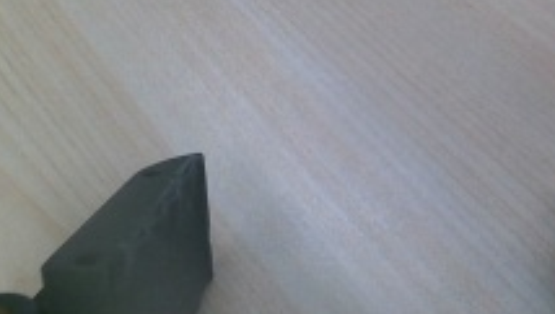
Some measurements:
What is the distance between the camera and the surface at (x=175, y=115)? Tell me briefly. Somewhere near 128 mm.
How far from the camera would you say the surface at (x=271, y=232) is? Tell me briefly. 111 mm from the camera.
How much distance separates the camera from the surface at (x=156, y=6)? Tell me briefly. Approximately 145 mm.
what depth is the surface at (x=50, y=63) at
Tell me briefly. Approximately 139 mm.
Pick the nearer of the surface at (x=138, y=208) and the surface at (x=398, y=58). Tell me briefly. Pretty sure it's the surface at (x=138, y=208).
In this photo, does the surface at (x=436, y=203) lie less than 200 mm from the point the shot was taken from? Return a boolean. True
